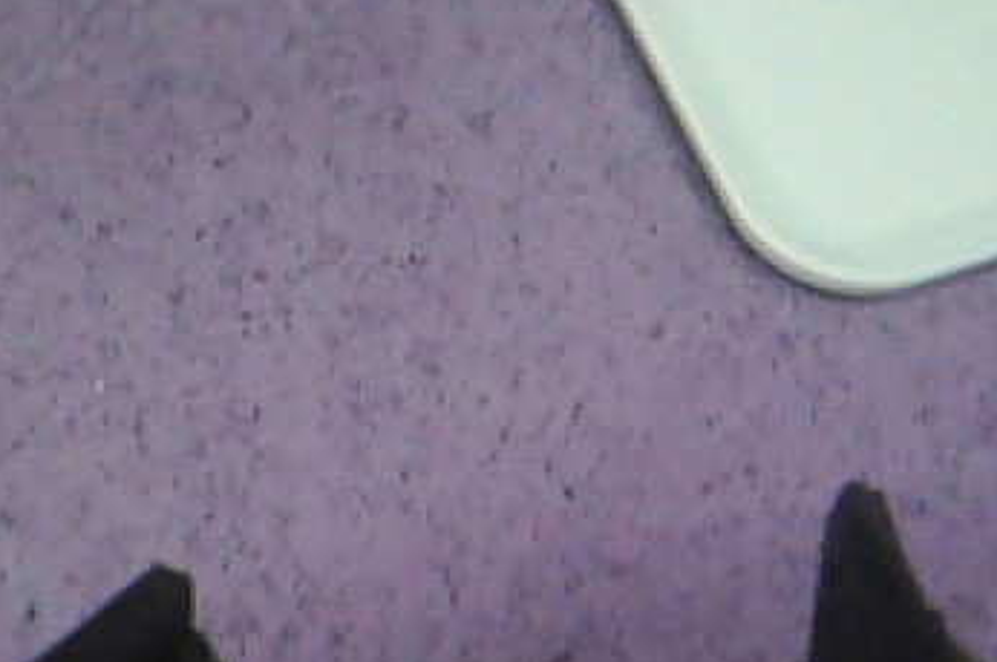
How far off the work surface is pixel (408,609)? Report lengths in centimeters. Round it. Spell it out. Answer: Zero centimetres
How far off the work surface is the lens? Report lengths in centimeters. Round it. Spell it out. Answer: Twenty-nine centimetres
